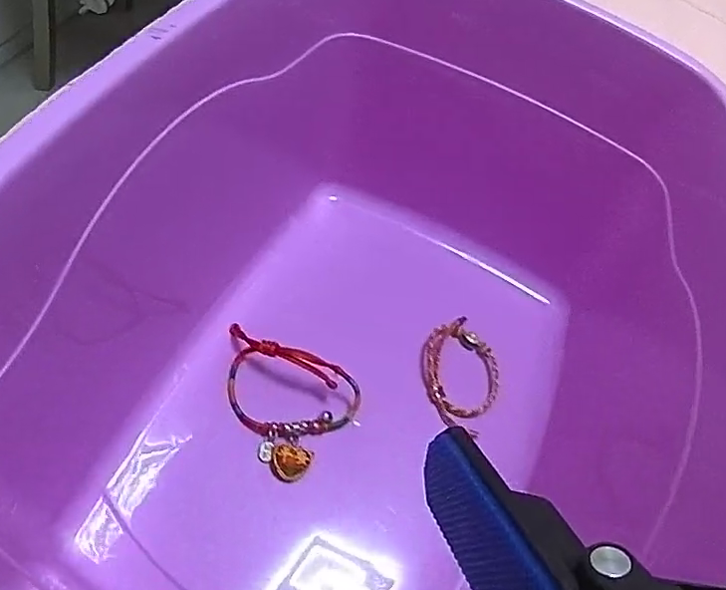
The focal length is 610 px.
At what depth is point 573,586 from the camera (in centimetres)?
7.5

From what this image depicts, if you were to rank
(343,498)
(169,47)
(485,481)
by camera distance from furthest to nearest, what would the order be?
(343,498), (169,47), (485,481)

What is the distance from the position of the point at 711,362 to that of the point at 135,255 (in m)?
0.237

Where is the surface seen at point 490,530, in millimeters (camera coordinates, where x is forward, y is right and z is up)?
(91, 22, -37)

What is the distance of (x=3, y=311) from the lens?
171 millimetres

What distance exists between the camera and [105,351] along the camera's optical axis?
24.4 cm

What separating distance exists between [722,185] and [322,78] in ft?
0.749

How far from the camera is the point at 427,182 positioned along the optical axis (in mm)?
397

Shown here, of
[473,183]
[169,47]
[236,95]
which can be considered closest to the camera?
[169,47]

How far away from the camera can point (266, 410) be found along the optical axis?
0.322 meters

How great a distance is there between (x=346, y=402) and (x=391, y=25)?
0.215m

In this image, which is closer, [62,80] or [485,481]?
[485,481]

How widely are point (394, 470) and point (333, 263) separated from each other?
5.44 inches

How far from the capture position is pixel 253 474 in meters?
0.301

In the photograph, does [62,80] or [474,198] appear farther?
[62,80]

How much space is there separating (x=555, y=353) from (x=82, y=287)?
0.949 ft

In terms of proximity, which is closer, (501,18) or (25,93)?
(501,18)

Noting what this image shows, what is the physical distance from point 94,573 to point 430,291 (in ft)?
0.843

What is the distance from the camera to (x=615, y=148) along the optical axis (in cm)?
32.7

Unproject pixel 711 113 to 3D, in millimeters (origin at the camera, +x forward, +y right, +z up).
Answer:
(273, 189, 88)

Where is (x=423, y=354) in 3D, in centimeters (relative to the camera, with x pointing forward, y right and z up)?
(36.3, 3.7, -3.5)

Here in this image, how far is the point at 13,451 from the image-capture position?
200 millimetres

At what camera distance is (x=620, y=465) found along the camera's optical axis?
238 millimetres
